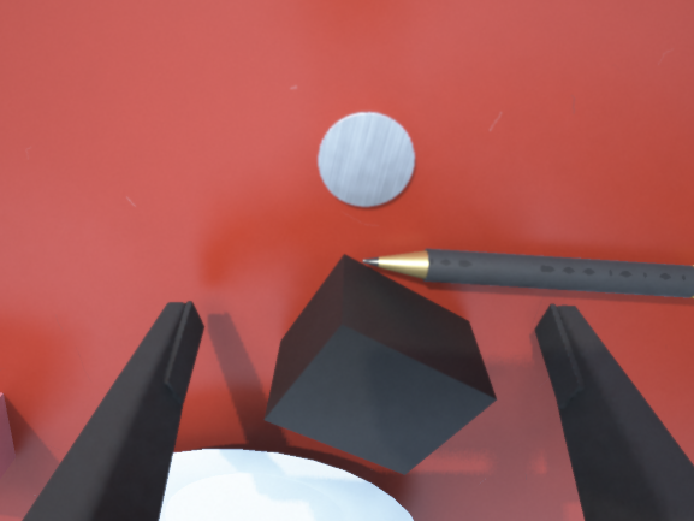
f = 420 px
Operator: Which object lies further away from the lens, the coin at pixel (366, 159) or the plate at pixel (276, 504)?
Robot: the plate
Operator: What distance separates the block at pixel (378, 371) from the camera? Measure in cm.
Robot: ~10.8 centimetres
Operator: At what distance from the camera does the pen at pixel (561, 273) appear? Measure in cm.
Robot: ~11.9 centimetres
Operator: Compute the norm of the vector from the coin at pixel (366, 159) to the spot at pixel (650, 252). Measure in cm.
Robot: ~8.9 centimetres
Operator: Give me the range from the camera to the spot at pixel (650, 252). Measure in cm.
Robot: ~12.5 centimetres
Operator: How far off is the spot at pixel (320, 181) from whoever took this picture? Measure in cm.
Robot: ~11.4 centimetres
